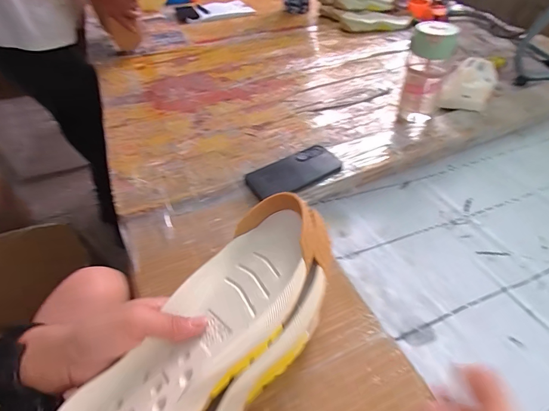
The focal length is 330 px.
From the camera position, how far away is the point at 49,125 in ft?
5.705

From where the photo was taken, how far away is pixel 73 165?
185.8 cm

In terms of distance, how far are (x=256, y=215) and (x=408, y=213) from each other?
0.372 m

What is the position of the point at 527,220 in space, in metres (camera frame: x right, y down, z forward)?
(0.453, 0.027, 0.562)

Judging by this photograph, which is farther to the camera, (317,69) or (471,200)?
(317,69)

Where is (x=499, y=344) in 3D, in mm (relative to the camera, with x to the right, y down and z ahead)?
(291, 180, 407)

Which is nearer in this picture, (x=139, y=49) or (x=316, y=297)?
(x=316, y=297)

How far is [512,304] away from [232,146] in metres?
0.552

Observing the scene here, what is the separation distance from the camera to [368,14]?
121.0 cm

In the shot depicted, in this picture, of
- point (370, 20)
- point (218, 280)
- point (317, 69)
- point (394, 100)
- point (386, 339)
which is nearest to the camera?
point (218, 280)

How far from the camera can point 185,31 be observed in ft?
3.908

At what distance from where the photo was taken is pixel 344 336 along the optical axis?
396mm

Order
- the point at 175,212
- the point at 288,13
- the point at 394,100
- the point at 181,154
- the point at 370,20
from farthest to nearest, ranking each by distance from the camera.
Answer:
the point at 288,13
the point at 370,20
the point at 394,100
the point at 181,154
the point at 175,212

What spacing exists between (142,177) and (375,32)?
985 mm

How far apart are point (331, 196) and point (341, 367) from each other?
32.6 cm

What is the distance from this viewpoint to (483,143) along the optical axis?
0.716 metres

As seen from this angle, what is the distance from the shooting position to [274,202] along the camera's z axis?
310mm

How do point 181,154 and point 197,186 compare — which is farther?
point 181,154

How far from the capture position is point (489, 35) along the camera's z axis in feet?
3.661

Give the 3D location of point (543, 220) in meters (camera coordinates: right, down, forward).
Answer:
(0.483, 0.027, 0.559)

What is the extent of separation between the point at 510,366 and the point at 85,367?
1.494 ft

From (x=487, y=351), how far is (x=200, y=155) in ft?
1.860

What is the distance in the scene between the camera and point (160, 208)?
56.5 centimetres
